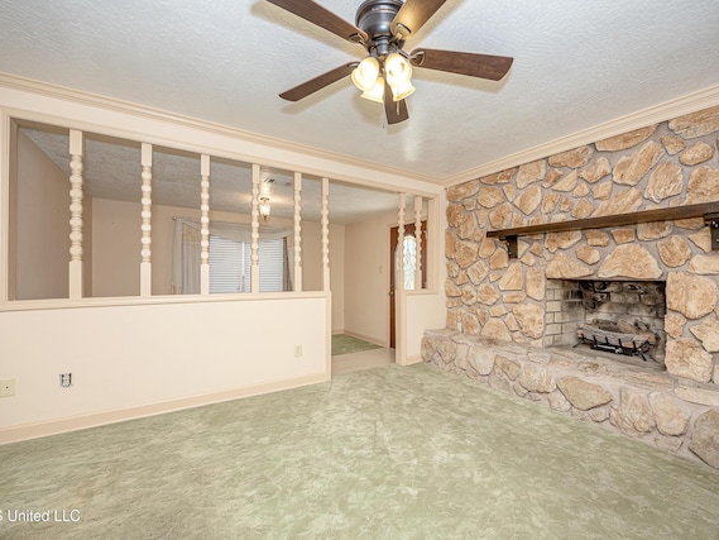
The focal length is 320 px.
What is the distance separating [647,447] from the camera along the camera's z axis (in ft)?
6.61

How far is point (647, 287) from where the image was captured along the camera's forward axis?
2743mm

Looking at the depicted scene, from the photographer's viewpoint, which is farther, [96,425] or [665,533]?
[96,425]

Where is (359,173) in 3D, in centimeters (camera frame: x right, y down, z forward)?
(1, -111, 366)

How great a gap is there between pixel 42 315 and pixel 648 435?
13.9 feet

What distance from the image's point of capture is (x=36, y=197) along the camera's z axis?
3.25 m

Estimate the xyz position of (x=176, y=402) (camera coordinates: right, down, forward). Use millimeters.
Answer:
(-1513, 1103, 2724)

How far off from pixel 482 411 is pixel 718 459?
1365 mm

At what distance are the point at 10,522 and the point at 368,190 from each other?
384cm

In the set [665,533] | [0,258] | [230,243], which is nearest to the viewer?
[665,533]

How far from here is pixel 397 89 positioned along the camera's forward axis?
4.94 feet

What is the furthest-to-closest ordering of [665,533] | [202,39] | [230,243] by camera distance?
1. [230,243]
2. [202,39]
3. [665,533]

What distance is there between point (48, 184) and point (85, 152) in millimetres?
629

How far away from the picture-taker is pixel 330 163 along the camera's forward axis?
3.47 m

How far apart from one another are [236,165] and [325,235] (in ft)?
3.64

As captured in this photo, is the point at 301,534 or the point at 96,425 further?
the point at 96,425

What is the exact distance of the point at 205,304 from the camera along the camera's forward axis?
2871 millimetres

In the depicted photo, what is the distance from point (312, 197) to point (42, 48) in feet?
10.2

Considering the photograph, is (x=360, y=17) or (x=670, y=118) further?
(x=670, y=118)

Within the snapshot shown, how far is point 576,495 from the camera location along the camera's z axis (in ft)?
5.21

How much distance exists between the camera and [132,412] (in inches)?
101

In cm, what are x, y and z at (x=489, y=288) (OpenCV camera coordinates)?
(153, 22, 362)

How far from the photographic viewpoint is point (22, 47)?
1935mm
